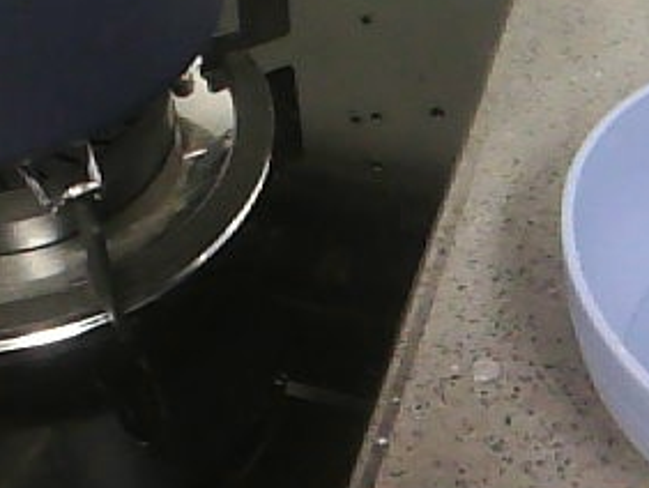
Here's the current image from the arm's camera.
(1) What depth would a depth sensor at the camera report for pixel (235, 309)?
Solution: 35.4 cm
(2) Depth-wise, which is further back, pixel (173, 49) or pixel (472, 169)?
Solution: pixel (472, 169)
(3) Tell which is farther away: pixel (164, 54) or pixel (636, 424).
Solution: pixel (164, 54)
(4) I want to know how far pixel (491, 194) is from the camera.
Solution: 39.0 cm
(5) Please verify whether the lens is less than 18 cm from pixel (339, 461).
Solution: no
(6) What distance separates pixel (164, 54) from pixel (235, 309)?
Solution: 8.4 cm
